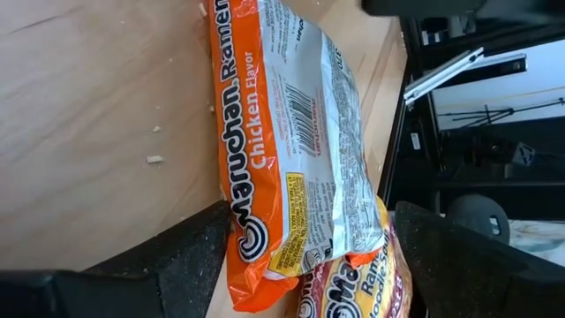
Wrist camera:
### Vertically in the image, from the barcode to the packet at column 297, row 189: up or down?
down

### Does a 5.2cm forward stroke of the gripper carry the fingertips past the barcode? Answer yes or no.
yes

